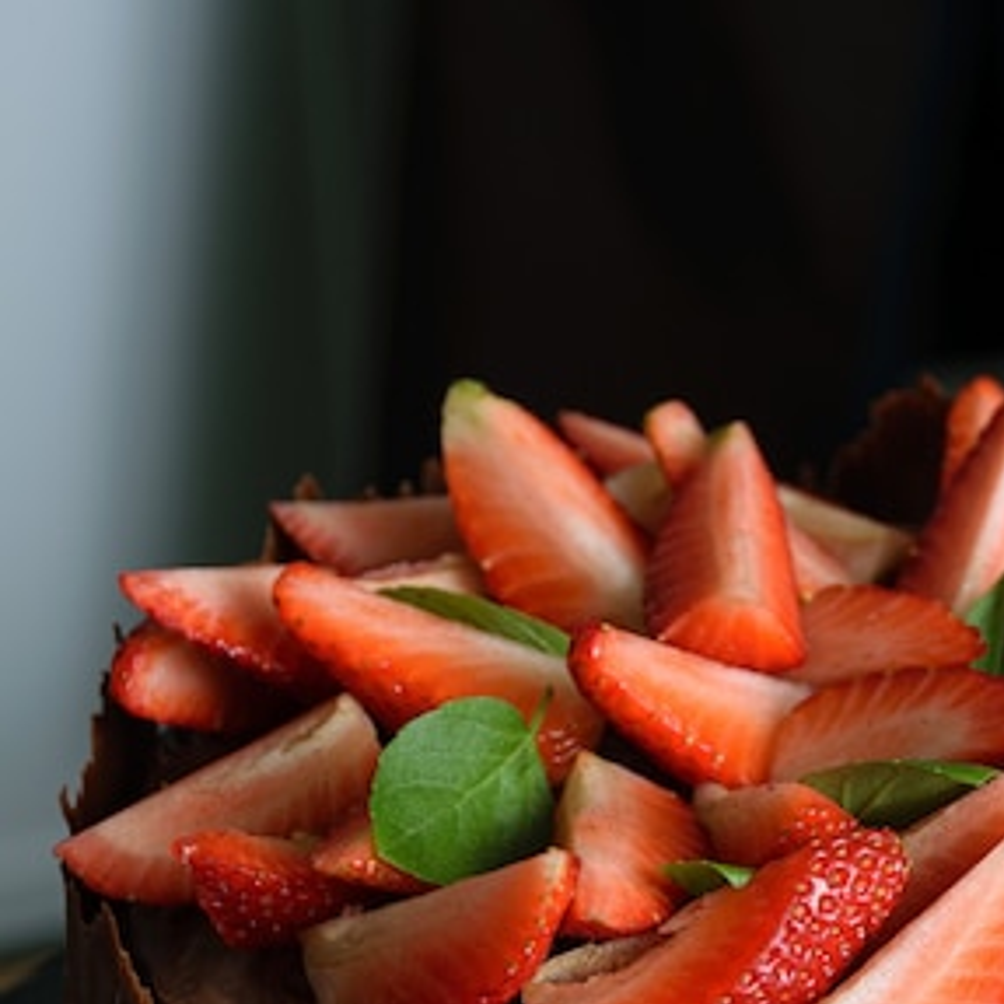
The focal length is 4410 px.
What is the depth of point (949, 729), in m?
0.567
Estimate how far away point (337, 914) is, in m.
0.558
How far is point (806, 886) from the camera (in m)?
0.531
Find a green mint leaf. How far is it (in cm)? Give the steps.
Pixel: (897, 788)
Endpoints: (802, 781), (995, 774)
Apparent span = √((995 - 802)² + (781 - 774)²) = 193 px
Physical span ≈ 2.4 cm
Distance from the camera = focal length · physical span / apparent span = 4410 · 2.4 / 193 = 54.8 cm
